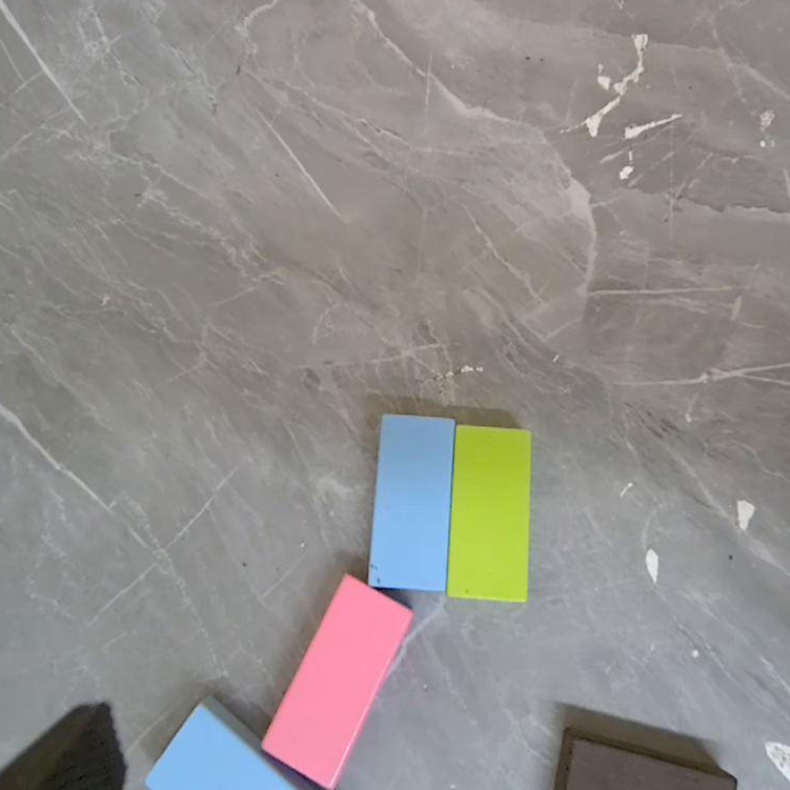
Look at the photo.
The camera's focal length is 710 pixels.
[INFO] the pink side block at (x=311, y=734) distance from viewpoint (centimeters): 24.4
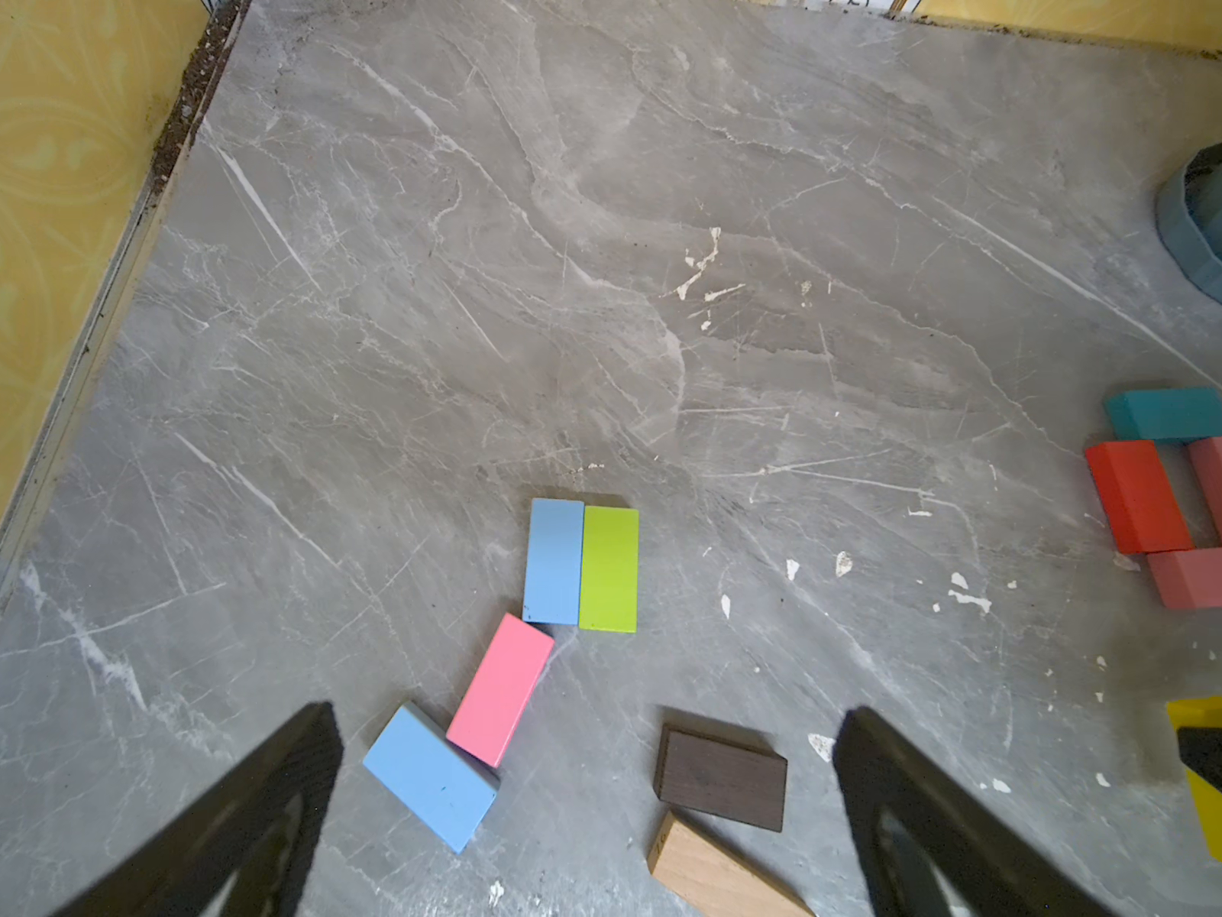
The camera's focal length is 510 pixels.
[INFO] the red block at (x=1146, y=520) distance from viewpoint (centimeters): 29.2
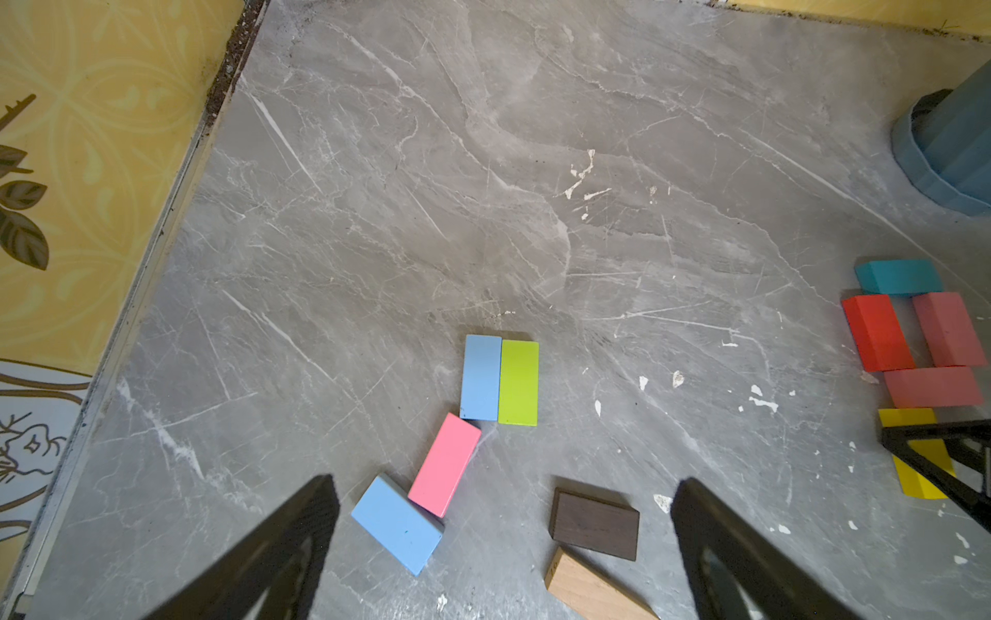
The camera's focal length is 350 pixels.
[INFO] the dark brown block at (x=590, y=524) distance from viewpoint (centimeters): 24.4
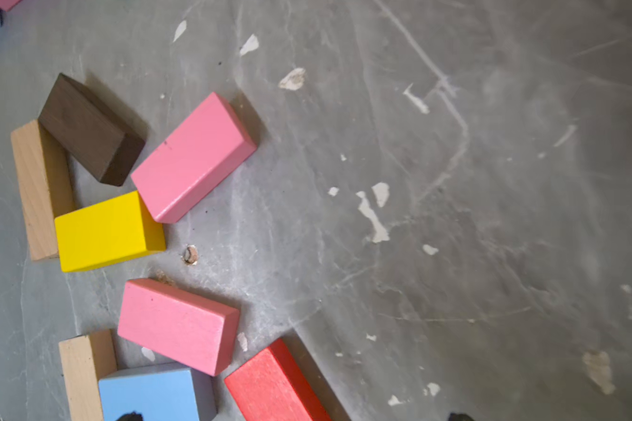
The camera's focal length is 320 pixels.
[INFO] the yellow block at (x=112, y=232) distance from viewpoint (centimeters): 17.3
